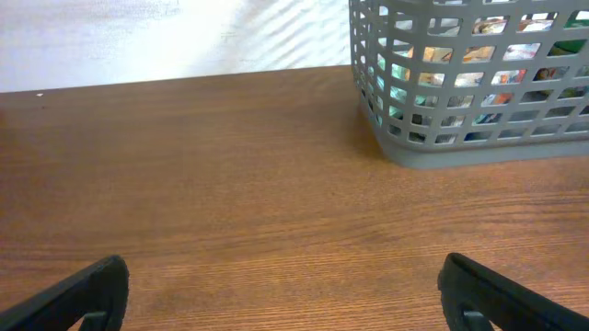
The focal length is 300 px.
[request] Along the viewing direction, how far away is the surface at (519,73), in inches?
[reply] 10.4 inches
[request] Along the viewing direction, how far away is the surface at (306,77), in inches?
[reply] 22.2 inches
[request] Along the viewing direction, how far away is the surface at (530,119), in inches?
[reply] 11.7 inches
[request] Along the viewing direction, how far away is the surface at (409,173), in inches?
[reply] 13.7 inches
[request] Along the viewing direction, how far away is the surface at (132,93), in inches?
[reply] 21.7 inches
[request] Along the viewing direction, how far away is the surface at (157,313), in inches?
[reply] 9.4 inches
